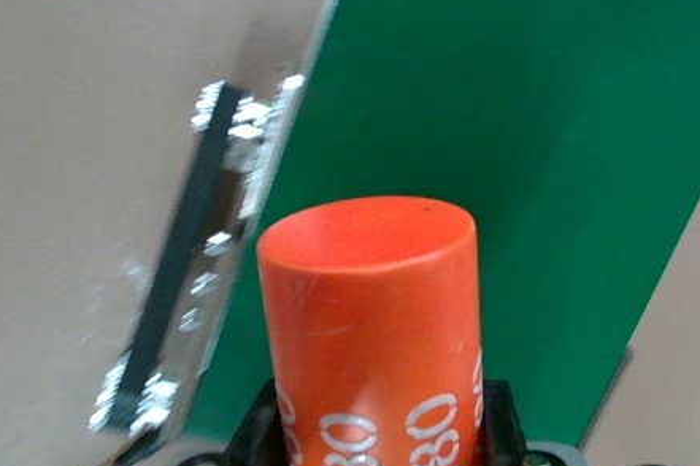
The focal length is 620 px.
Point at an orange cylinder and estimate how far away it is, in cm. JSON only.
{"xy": [370, 279], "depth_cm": 11.1}
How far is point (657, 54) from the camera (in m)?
0.205
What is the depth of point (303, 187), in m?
0.194
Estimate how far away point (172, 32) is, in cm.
23.9
